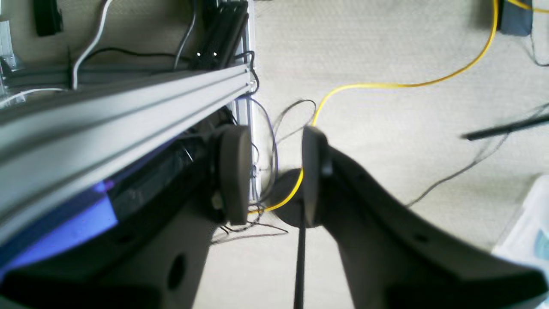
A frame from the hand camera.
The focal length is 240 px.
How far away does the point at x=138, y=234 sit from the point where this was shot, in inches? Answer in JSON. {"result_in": 2.3}
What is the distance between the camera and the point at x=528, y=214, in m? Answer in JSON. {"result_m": 0.698}
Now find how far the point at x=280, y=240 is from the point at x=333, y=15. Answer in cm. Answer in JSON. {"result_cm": 73.2}
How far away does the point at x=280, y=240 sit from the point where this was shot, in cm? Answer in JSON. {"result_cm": 87.4}
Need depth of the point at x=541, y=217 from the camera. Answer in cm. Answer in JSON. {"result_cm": 69.4}
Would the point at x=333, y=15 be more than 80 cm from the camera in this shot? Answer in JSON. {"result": false}
